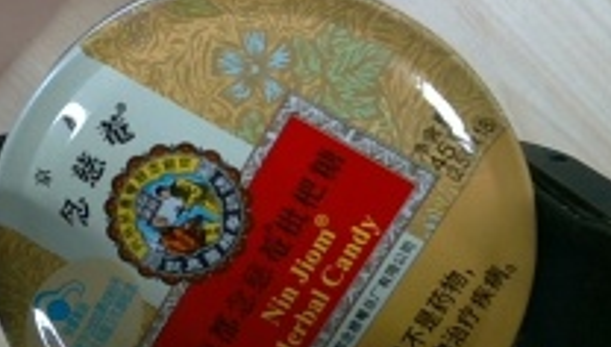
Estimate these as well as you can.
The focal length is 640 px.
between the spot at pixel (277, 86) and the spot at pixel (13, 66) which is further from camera The spot at pixel (13, 66), it's more distant.
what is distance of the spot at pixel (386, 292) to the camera I'd estimate 0.075 metres.
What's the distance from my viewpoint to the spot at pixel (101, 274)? Roughly 0.070 metres from the viewpoint.
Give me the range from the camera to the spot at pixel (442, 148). Looks like 0.072 metres.
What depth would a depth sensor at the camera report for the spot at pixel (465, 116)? Roughly 0.072 metres.
